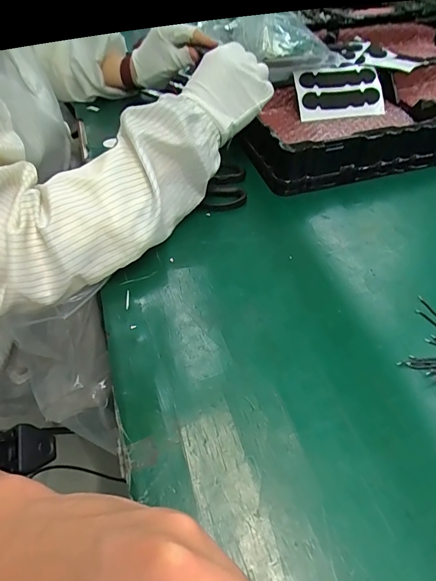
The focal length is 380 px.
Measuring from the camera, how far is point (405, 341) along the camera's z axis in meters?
0.330

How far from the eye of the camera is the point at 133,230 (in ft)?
1.156

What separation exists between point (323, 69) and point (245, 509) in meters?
0.558

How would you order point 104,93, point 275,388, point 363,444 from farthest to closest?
1. point 104,93
2. point 275,388
3. point 363,444

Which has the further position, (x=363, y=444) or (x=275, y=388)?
(x=275, y=388)

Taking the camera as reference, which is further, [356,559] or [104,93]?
[104,93]

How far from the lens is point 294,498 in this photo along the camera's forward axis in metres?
0.251

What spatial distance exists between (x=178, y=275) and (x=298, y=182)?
19.2cm

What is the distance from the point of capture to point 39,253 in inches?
12.87

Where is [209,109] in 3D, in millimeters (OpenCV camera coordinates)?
(-9, -190, 402)

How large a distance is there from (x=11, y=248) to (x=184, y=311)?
0.505 ft

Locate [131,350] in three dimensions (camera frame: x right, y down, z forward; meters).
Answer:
(-0.073, 0.051, 0.324)

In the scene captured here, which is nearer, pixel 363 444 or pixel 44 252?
pixel 363 444

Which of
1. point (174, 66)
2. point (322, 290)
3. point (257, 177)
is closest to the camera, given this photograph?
point (322, 290)

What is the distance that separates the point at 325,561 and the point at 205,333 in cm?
18.0

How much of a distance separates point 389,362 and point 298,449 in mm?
109

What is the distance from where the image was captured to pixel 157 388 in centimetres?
30.0

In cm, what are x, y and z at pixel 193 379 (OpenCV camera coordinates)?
(-2.0, 7.1, 30.7)

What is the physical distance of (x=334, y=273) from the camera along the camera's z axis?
0.382 m

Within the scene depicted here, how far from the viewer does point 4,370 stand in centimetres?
54.3

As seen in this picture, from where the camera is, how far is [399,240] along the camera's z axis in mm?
415

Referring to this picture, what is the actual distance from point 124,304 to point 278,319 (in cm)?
14.2

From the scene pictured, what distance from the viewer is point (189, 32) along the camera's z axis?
1.690ft
